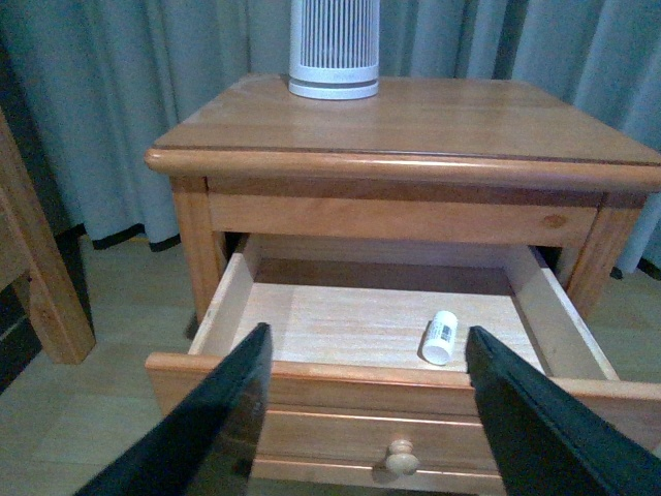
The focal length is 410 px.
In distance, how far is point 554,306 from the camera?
0.421 m

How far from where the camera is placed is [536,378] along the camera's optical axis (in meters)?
0.079

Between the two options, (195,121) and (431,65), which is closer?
(195,121)

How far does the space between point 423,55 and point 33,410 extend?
95.8 centimetres

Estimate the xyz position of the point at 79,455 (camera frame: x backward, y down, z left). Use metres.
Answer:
(-0.622, 0.307, 0.383)

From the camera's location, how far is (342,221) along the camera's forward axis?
0.410 meters

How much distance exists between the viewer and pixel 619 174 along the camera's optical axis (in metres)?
0.357

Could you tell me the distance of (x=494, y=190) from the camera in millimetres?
382

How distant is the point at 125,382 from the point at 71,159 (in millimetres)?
551

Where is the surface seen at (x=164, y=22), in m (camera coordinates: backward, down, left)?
(-0.811, -0.460, 0.329)

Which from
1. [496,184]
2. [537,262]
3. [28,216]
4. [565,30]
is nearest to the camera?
[496,184]

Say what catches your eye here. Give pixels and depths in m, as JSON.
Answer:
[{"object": "bottle", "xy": [440, 338], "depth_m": 0.417}, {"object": "knob", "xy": [401, 456], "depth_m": 0.304}, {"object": "drawer", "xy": [332, 388], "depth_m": 0.285}]

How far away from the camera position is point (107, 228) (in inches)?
43.10

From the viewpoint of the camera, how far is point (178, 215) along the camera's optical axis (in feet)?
1.361

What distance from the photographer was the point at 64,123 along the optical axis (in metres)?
0.905

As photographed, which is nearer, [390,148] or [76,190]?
[390,148]

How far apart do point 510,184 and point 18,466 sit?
30.20 inches

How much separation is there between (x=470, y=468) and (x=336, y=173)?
271mm
